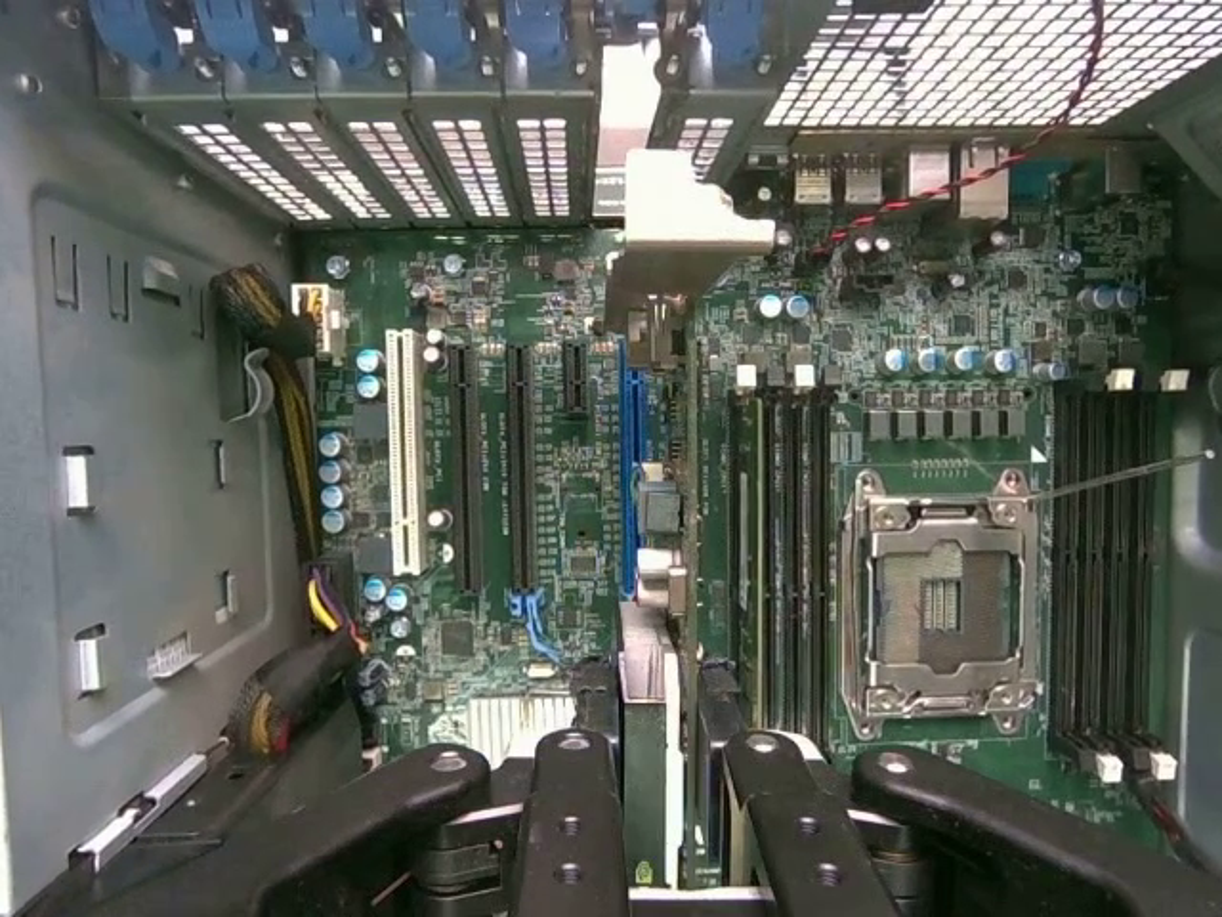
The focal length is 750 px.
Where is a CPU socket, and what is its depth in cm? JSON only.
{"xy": [940, 639], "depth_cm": 28.2}
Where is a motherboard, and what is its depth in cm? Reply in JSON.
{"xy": [875, 409], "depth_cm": 27.9}
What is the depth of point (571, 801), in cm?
9.1
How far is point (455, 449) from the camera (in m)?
0.273
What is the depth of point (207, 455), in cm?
21.0
